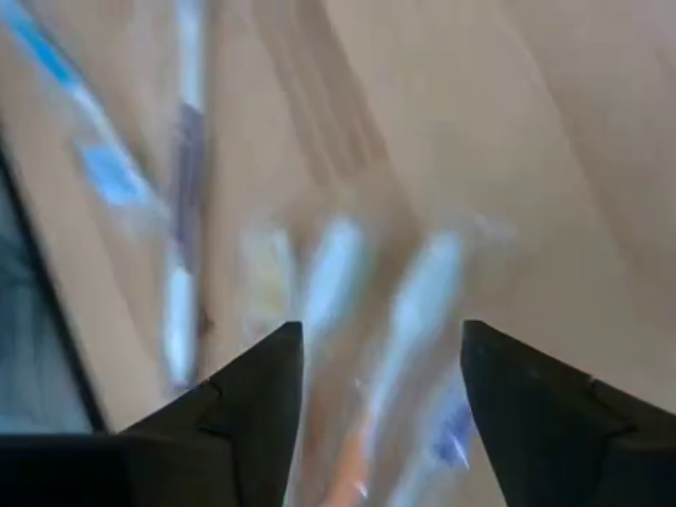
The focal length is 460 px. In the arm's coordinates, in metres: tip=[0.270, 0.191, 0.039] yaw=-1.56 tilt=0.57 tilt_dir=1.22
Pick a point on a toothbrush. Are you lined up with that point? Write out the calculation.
Toothbrush: at (427, 294)
Where the gripper would land: (420, 311)
Offset right in the picture ≈ 0.002 m
Offset up in the picture ≈ 0.004 m
Picture right, in the arm's axes = (cos(yaw), sin(yaw)) = (cos(-1.56), sin(-1.56)) = (0.011, -1.000)
Picture up, in the arm's axes = (-sin(yaw), cos(yaw)) = (1.000, 0.011)
Move = offset right × picture right + offset up × picture up = 0.002 × (0.011, -1.000) + 0.004 × (1.000, 0.011) = (0.004, -0.002) m
Goal = tip + move = (0.270, 0.191) + (0.004, -0.002) = (0.274, 0.189) m
Length of the move = √(0.004² + (-0.002)²) = 0.004 m
Lined up (within 0.02 m)? 0.004 < 0.02, so yes
